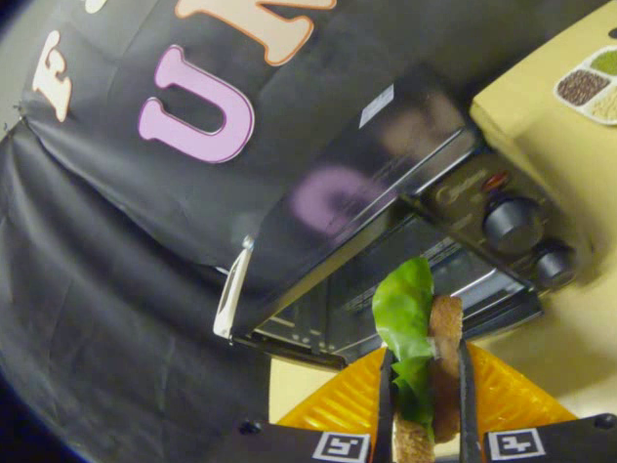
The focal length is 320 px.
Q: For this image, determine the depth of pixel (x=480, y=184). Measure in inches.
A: 6.0
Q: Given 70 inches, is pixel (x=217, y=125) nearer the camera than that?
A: Yes.
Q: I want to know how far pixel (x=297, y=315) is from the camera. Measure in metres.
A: 0.377
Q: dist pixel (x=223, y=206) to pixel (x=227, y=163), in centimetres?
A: 15.5
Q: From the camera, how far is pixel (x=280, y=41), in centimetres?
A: 51.7
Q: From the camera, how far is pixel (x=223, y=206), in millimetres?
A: 880
